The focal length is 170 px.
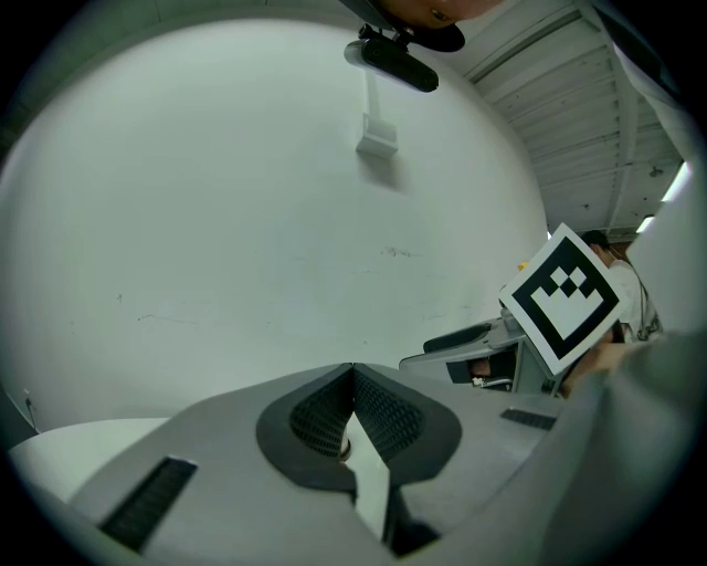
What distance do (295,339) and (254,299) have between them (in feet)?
0.325

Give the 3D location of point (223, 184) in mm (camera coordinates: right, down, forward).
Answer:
(-225, -173, 222)

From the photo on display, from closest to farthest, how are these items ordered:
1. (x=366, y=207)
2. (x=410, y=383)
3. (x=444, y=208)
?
(x=410, y=383) → (x=366, y=207) → (x=444, y=208)

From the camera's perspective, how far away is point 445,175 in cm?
40.5

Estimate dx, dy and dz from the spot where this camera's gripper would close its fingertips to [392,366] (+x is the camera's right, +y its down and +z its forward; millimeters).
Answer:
(82, 135, 240)

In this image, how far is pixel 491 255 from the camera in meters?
0.496

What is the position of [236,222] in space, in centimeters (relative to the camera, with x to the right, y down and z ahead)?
(-19.3, -10.1, 23.6)

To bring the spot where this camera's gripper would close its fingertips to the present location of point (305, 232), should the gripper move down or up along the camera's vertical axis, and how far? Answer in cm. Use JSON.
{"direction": "up", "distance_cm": 14.1}

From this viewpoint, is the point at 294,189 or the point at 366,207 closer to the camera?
the point at 294,189

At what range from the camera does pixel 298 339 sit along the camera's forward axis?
27.9 cm

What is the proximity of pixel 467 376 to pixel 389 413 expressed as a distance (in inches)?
3.06

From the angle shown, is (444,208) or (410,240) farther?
(444,208)

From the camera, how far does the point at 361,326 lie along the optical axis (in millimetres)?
320

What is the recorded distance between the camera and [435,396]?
6.2 centimetres

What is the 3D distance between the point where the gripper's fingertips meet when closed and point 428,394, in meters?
0.052

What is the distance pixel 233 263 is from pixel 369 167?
32.6 cm

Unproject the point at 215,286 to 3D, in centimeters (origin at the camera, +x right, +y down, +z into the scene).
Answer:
(-22.4, 0.6, 22.8)

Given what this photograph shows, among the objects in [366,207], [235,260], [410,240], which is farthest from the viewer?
[410,240]

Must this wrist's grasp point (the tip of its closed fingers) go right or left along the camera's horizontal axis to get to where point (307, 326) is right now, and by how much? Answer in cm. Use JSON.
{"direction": "left", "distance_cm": 8.8}

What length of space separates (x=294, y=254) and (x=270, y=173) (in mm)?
159

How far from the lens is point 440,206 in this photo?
39.1 cm

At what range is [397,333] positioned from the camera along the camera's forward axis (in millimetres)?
350

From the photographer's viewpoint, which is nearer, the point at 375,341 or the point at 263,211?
the point at 263,211

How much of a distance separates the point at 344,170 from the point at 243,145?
204mm

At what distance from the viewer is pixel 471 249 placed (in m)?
0.444

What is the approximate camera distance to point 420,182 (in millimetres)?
367

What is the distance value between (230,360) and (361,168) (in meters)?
0.448
